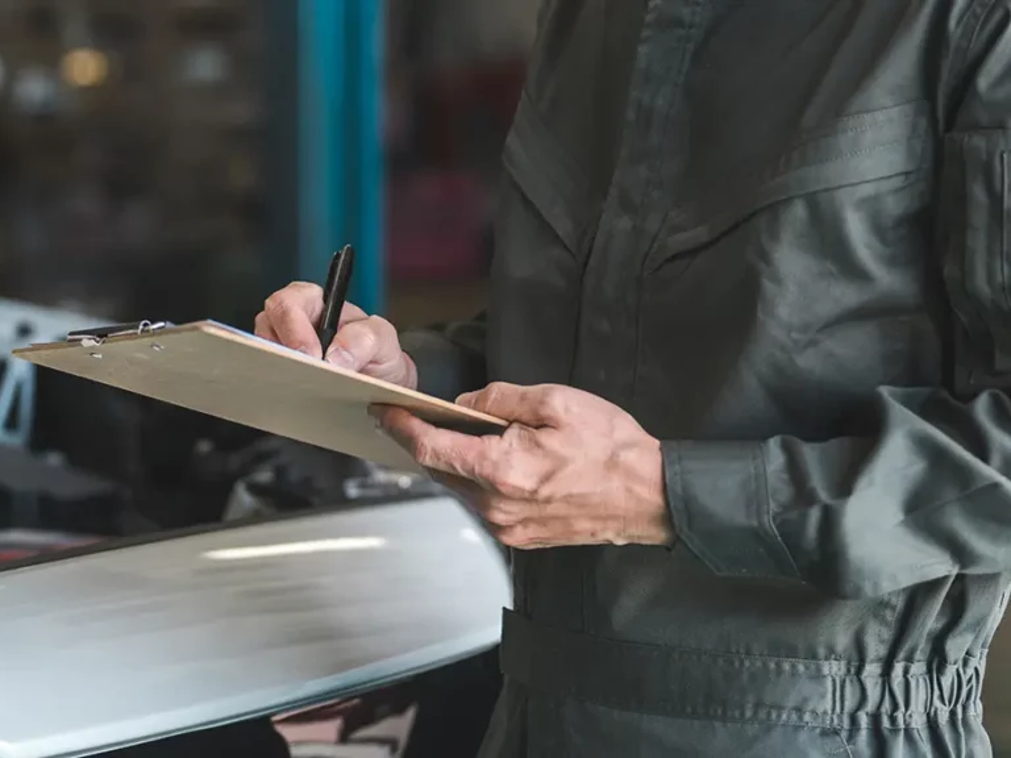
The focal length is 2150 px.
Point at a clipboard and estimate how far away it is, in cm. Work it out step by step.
Location: (253, 386)
Edges: (17, 349), (503, 430)
Size in the image = √((503 − 17)² + (430 − 349)²) = 493 px
True size ≈ 29.7 cm
Distance from the camera = focal length × true size ÷ size in the image = 2150 × 29.7 ÷ 493 = 129.5 cm
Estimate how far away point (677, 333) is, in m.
1.364
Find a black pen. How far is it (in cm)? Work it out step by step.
Location: (335, 296)
Edges: (321, 357), (345, 246)
Size in the image = √((345 − 321)² + (357 − 246)²) = 114 px
True size ≈ 7.6 cm
Distance from the camera = focal length × true size ÷ size in the image = 2150 × 7.6 ÷ 114 = 143.3 cm
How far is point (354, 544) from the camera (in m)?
1.790
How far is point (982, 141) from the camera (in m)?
1.222
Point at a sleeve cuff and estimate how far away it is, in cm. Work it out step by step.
Location: (725, 508)
Edges: (682, 441), (769, 578)
Size in the image = √((769 − 682)² + (578 − 441)²) = 162 px
True size ≈ 9.4 cm
Distance from the camera = focal length × true size ÷ size in the image = 2150 × 9.4 ÷ 162 = 124.8 cm
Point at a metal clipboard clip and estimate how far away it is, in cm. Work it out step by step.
Location: (115, 332)
Edges: (66, 340), (171, 323)
Size in the image = √((171 − 66)² + (340 − 323)²) = 106 px
True size ≈ 6.3 cm
Distance from the camera = focal length × true size ÷ size in the image = 2150 × 6.3 ÷ 106 = 127.8 cm
